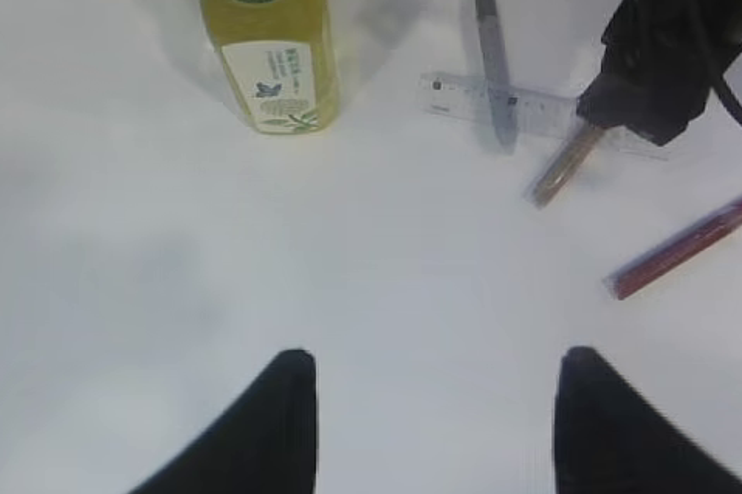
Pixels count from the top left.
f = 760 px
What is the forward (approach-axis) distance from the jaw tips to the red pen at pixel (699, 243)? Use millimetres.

335

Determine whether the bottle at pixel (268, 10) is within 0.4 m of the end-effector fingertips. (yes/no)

Yes.

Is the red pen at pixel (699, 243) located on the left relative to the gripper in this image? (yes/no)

No.

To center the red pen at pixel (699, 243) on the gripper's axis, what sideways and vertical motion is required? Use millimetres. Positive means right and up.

[168, -123]

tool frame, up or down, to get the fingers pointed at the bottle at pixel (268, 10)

up

